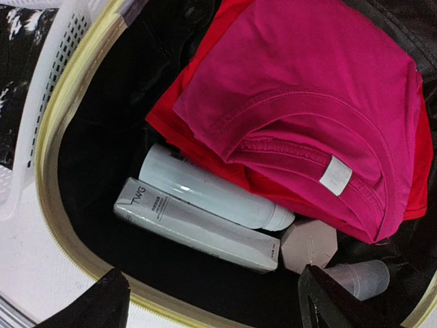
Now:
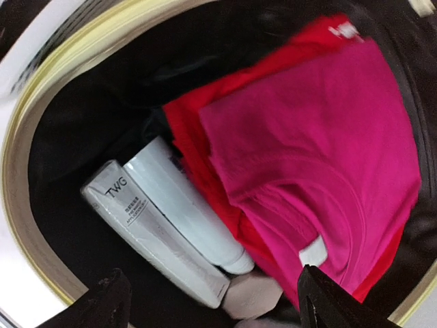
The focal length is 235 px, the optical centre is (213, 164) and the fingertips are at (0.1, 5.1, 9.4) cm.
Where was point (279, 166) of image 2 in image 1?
[254, 113]
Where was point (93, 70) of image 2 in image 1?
[76, 117]
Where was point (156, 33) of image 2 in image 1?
[107, 70]
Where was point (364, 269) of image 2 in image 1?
[406, 170]
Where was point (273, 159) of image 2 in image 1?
[244, 110]
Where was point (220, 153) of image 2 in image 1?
[198, 127]
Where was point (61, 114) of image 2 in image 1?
[70, 158]
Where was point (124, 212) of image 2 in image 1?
[152, 212]
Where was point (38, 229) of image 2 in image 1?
[87, 247]
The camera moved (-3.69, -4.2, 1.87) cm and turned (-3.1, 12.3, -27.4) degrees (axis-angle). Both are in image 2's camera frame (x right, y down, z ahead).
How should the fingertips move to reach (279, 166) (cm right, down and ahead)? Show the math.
In image 1: (254, 113)
Lens distortion: small
With the camera's turn undone = (254, 113) rotated by (3.1, -12.3, 27.4) degrees = (227, 114)
Disparity in x = 227 - 279 = -52 px
Pixels from centre = 227 - 213 = 14 px
Depth = (focal length * move right - pixels from centre * move ahead) / disparity = (235 * (-3.69) - 14 * 1.87) / (-52) = (-867.15 - 26.18) / (-52) = -893.33 / (-52) = 17.2 cm
Right of the camera: about 5.0 cm
Down from the camera: about 0.2 cm
From the fingertips = (right, down, depth) - fingertips = (5.0, 0.2, 17.2) - (0.1, 5.1, 9.4) = (4.9, -4.9, 7.8) cm
Is that point where the fingertips would close? no
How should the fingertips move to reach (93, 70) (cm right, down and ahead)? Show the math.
In image 1: (76, 117)
Lens distortion: too large to triangulate
Depth by eye: about 10.6 cm
Right of the camera: about -6.3 cm
Down from the camera: about -4.9 cm
From the fingertips = (right, down, depth) - fingertips = (-6.3, -4.9, 10.6) - (0.1, 5.1, 9.4) = (-6.4, -10.0, 1.2) cm
Is that point where the fingertips would close? no
